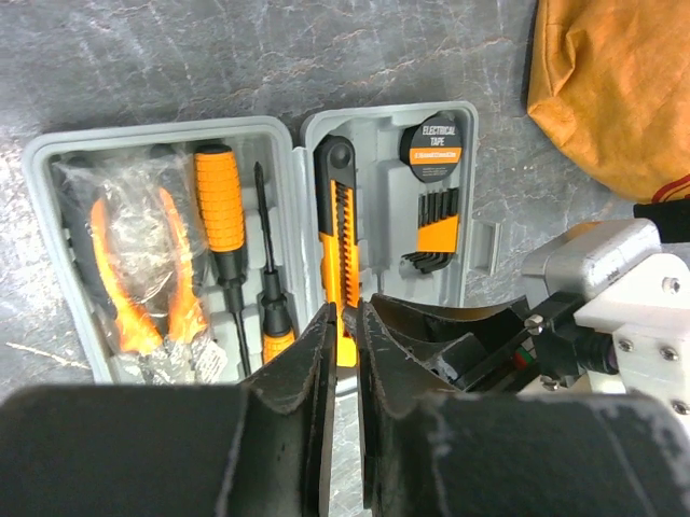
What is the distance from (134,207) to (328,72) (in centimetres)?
13.1

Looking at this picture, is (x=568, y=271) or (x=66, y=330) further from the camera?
(x=66, y=330)

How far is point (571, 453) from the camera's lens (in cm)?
3.1

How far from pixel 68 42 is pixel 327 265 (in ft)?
0.557

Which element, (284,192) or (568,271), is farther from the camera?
(284,192)

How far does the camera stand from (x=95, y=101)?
19.9 centimetres

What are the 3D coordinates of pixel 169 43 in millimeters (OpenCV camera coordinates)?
(-89, -106, 205)

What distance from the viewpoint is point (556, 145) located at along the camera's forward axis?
32.4 cm

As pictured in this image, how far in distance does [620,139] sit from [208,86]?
27.1 cm

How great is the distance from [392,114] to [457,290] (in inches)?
5.86

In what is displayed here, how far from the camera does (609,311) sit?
112 mm

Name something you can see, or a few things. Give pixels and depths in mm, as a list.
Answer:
- orange utility knife (336, 205): 254 mm

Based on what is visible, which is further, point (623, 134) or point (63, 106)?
point (623, 134)

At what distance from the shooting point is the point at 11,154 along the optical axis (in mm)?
192

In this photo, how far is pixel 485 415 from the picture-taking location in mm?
33

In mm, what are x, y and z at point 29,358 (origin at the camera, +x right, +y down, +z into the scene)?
(-174, 53, 226)

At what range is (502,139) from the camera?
0.322 metres

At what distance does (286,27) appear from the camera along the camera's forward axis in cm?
22.6
